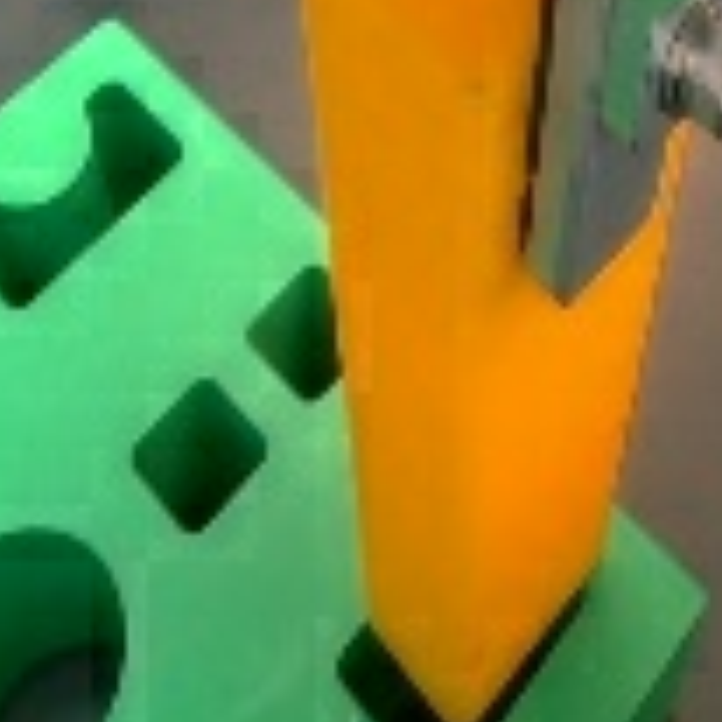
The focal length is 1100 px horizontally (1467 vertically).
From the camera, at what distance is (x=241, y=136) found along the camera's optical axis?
0.399 meters

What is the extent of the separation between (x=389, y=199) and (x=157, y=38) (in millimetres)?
304

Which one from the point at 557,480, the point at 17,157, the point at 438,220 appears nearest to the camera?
the point at 438,220

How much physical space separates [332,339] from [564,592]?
4.30 inches

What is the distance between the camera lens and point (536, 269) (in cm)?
13.8

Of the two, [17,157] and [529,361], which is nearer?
[529,361]

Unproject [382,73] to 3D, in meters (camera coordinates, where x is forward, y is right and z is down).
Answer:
(0.128, 0.003, -0.025)

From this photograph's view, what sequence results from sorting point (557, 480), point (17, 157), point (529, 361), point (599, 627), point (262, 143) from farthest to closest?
point (262, 143), point (17, 157), point (599, 627), point (557, 480), point (529, 361)

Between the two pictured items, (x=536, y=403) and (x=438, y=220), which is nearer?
(x=438, y=220)

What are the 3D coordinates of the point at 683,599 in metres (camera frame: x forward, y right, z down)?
(0.251, 0.075, 0.041)

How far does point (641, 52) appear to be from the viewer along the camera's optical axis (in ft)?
0.350

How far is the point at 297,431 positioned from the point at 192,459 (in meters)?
0.038

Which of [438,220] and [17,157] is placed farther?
[17,157]

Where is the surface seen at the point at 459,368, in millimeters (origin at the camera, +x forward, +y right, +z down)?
(151, 14, 1)

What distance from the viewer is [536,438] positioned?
0.180 meters

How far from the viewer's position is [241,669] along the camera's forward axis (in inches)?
9.95

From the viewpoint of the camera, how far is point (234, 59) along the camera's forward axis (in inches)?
16.40

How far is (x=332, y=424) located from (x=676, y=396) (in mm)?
118

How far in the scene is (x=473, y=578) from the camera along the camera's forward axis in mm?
191

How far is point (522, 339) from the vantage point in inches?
6.22

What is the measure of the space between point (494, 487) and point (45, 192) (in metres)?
0.192

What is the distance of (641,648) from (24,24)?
1.011 ft

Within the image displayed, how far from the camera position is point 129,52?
34.7 centimetres
